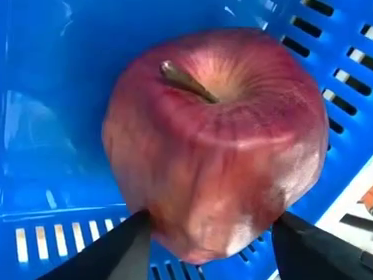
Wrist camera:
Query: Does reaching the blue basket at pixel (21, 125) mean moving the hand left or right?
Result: left
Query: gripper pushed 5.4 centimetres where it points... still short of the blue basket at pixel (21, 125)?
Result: no
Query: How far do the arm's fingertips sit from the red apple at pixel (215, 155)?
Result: 32 millimetres
